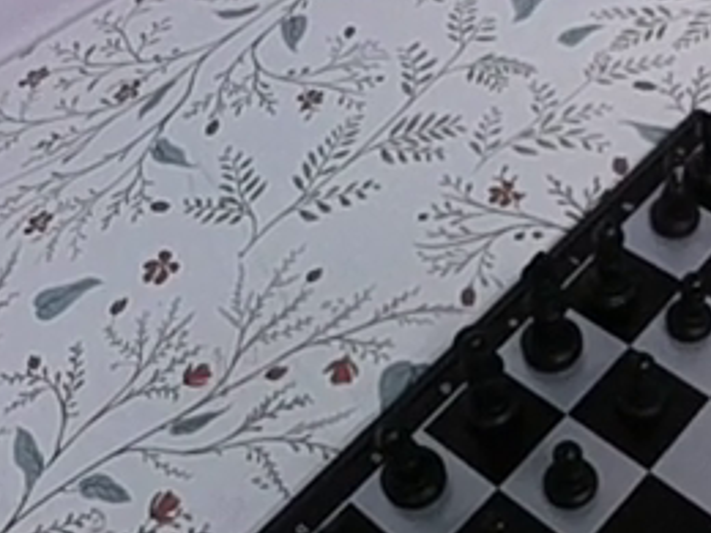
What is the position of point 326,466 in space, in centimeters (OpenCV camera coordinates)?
(-0.9, 6.2, 28.4)

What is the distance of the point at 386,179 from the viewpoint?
14.98 inches

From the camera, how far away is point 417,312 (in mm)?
333

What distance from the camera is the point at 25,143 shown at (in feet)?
1.518

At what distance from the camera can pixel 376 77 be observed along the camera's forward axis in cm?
42.5

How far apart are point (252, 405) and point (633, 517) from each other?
13.9 cm

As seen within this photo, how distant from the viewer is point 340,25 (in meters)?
0.458

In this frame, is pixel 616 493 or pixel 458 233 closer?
pixel 616 493

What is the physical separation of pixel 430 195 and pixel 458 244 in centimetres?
2.9

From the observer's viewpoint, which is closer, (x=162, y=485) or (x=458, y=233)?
(x=162, y=485)

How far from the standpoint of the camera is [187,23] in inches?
19.59

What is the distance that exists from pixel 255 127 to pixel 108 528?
0.645ft

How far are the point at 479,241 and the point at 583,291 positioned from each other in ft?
0.191

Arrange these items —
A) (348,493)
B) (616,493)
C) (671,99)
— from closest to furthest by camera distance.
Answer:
(616,493)
(348,493)
(671,99)

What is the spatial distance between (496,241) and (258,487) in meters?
0.126

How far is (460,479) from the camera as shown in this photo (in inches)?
10.56

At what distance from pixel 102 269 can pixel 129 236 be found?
0.77 inches

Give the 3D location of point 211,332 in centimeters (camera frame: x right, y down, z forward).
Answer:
(-5.4, 2.4, 35.0)

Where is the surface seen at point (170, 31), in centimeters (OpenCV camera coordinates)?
(-10.2, -12.9, 49.6)

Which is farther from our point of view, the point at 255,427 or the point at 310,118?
the point at 310,118

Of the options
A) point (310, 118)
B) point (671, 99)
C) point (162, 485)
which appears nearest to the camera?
point (162, 485)

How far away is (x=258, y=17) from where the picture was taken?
0.481 metres

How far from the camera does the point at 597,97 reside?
38.3cm
